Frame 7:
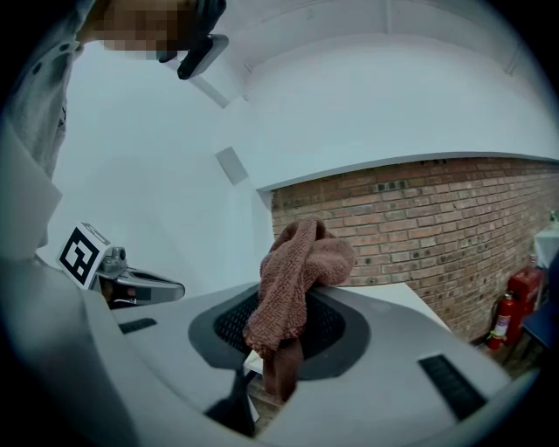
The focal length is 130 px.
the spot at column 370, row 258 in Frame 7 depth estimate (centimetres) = 66
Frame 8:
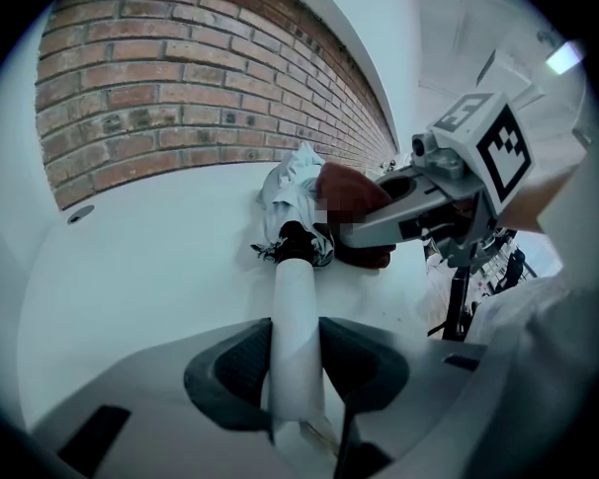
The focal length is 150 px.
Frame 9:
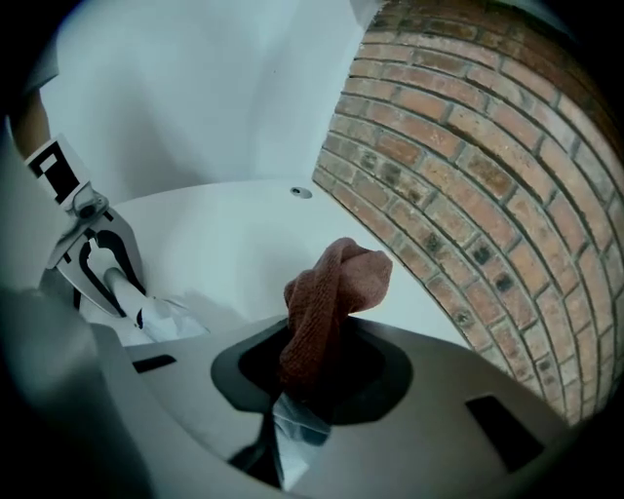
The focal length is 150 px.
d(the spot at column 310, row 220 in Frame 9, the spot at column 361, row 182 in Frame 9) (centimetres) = 18
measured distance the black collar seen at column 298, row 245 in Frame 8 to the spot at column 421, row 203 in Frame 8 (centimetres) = 11
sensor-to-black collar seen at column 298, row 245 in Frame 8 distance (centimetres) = 13
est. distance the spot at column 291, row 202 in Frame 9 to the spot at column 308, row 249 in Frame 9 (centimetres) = 16
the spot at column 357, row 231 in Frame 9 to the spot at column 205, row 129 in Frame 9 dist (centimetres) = 47
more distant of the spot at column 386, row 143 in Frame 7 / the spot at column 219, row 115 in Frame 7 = spot at column 219, row 115 in Frame 7
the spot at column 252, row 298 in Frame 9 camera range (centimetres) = 19
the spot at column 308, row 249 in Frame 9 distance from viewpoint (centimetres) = 28
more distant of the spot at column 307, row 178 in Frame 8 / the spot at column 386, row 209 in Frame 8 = spot at column 307, row 178 in Frame 8
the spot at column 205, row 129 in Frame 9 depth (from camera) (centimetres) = 26
